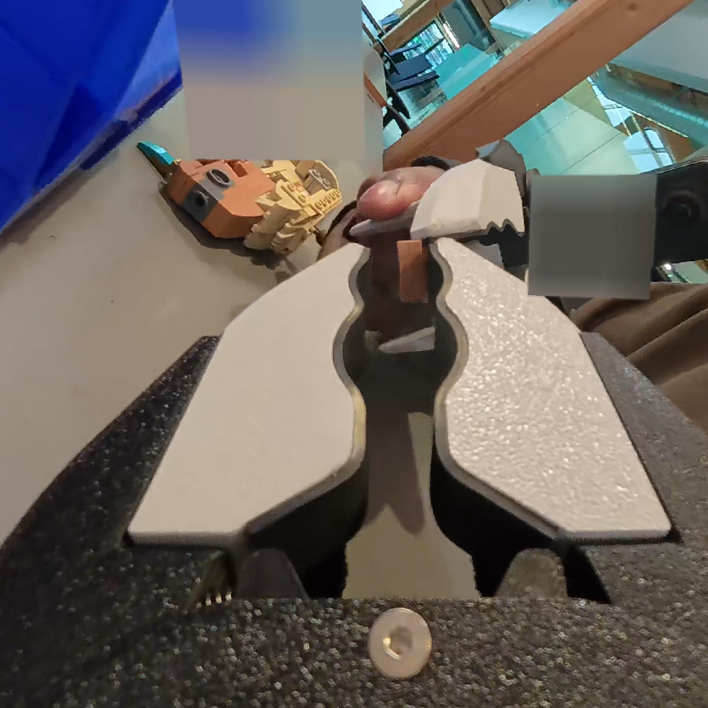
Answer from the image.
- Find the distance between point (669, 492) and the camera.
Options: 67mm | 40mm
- 67mm
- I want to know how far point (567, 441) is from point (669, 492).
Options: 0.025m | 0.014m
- 0.014m
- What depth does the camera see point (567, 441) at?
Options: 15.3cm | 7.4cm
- 7.4cm
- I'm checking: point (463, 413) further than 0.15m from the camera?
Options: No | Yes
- No
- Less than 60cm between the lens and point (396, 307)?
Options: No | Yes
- Yes
